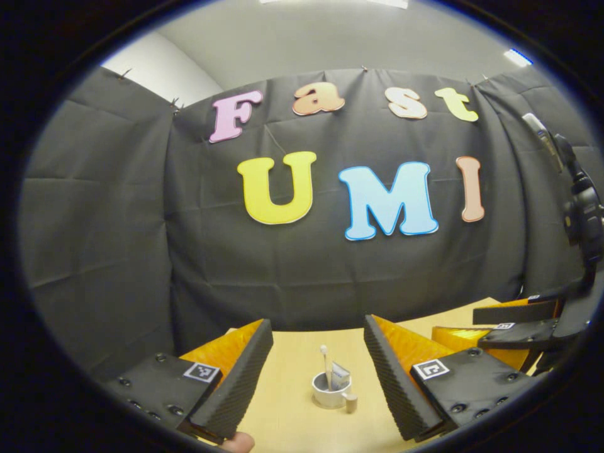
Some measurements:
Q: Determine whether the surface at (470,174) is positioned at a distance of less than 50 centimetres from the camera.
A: No
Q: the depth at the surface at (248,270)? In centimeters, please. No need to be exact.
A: 88 centimetres
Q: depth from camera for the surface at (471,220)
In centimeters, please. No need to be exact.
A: 69 centimetres
